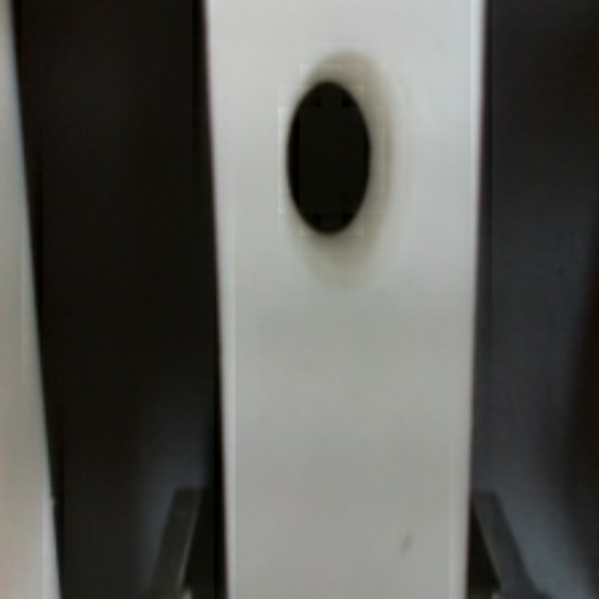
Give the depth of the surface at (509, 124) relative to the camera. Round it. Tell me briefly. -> The depth is 8 centimeters.
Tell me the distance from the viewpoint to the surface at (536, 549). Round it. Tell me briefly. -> That's 9 centimeters.
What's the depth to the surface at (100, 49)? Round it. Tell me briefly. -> I'd estimate 8 centimeters.
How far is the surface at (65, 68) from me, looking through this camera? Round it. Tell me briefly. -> Somewhere near 8 centimeters.
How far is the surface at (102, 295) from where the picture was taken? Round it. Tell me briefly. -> 8 centimeters from the camera.
